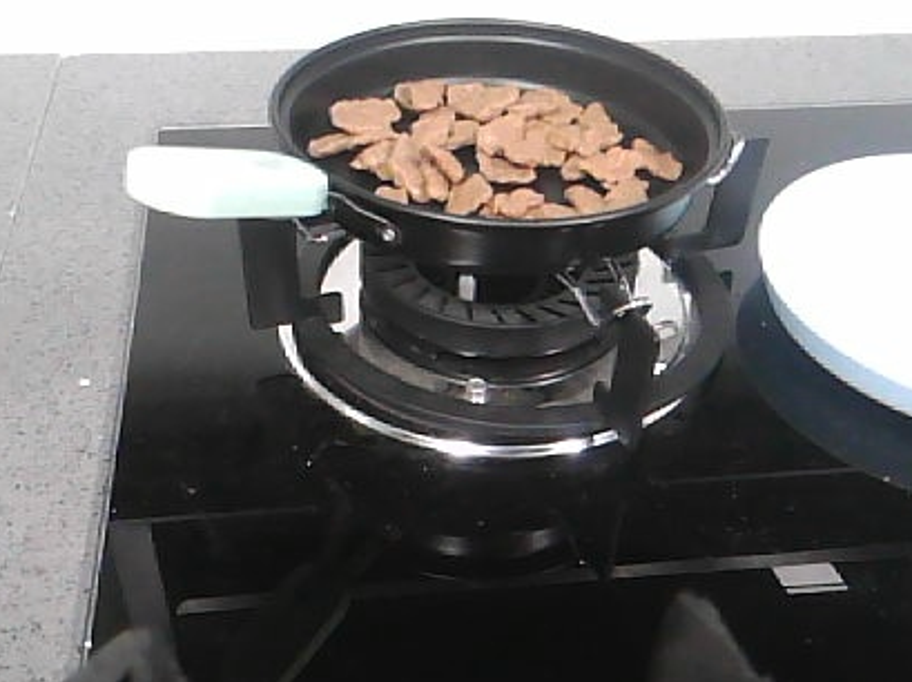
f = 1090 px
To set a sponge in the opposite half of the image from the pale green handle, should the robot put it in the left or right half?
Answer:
right
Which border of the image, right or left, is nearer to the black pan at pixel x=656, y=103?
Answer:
right
